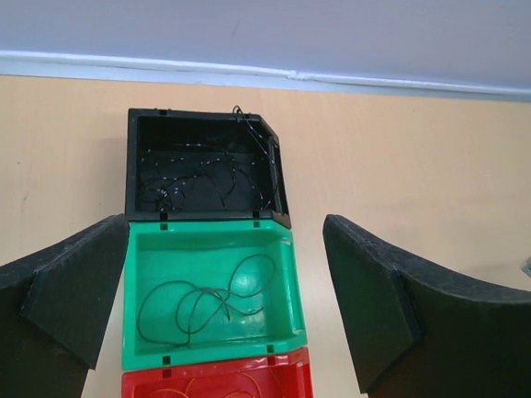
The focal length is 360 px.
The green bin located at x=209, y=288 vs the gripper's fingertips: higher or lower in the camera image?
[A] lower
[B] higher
[A] lower
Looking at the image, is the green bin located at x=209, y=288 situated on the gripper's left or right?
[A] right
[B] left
[B] left
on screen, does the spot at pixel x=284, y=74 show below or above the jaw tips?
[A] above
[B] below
[A] above
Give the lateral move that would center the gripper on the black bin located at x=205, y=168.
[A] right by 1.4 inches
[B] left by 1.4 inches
[B] left by 1.4 inches
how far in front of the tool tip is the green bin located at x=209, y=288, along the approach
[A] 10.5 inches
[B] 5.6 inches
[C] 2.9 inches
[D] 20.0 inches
[C] 2.9 inches
